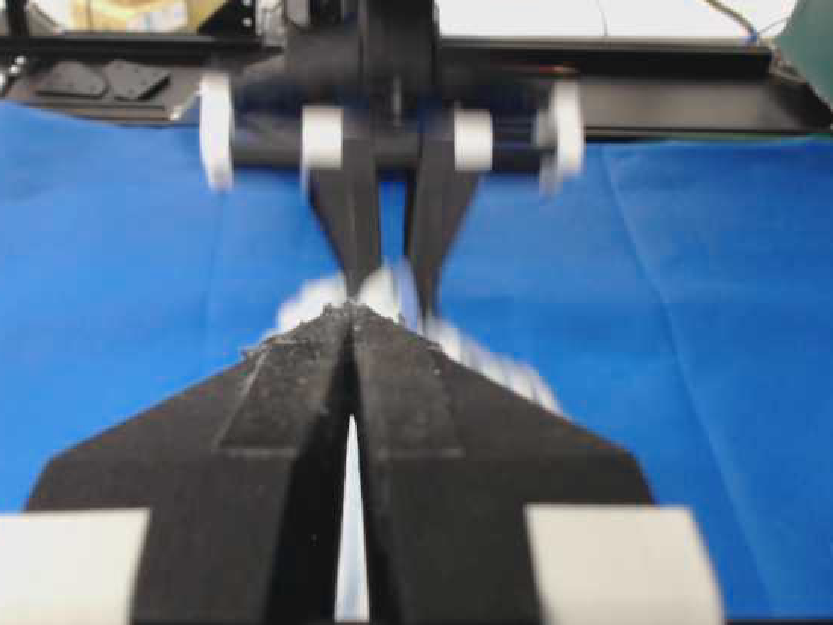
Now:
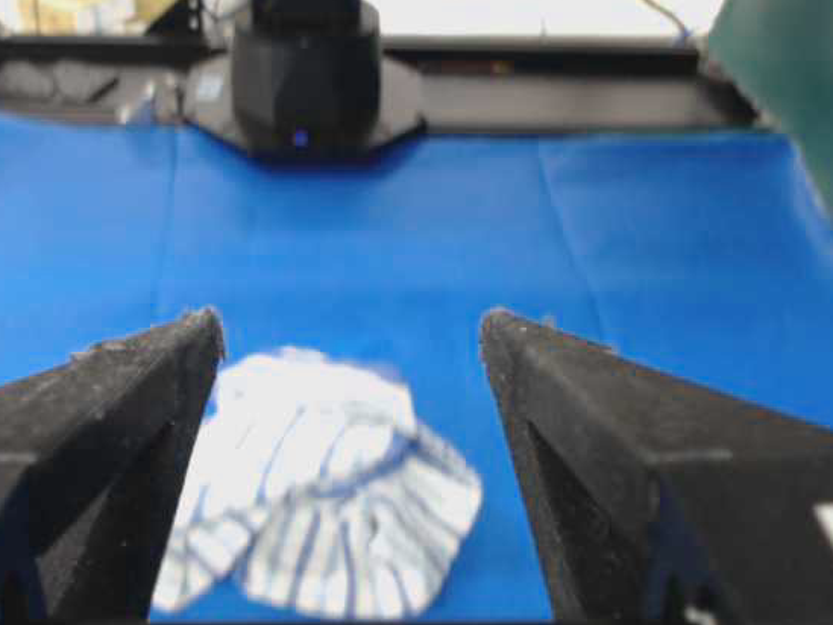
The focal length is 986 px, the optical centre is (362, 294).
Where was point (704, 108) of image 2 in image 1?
[778, 112]
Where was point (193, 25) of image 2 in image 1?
[246, 22]
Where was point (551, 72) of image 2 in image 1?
[615, 74]
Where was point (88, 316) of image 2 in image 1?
[138, 319]
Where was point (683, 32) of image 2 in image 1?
[752, 34]
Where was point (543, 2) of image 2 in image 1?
[605, 3]
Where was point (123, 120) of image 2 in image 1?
[175, 119]
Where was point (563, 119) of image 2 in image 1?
[629, 122]
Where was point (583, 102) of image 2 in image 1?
[649, 105]
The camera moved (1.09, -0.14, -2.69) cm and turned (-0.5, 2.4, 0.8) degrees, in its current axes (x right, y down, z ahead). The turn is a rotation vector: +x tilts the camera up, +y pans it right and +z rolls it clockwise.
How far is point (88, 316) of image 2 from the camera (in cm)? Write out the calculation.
In image 1: (138, 319)
Lens distortion: small
Corrected for the turn = (138, 319) rotated by (0.5, -2.4, -0.8) degrees = (94, 314)
Disparity in x = 94 - 88 = 6 px, too small to triangulate
Depth ≈ 62.5 cm
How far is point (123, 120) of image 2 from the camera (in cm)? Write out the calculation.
In image 1: (175, 119)
Lens distortion: small
Corrected for the turn = (175, 119) rotated by (0.5, -2.4, -0.8) degrees = (129, 111)
Disparity in y = 111 - 120 = -9 px, too small to triangulate
Depth ≈ 81.7 cm
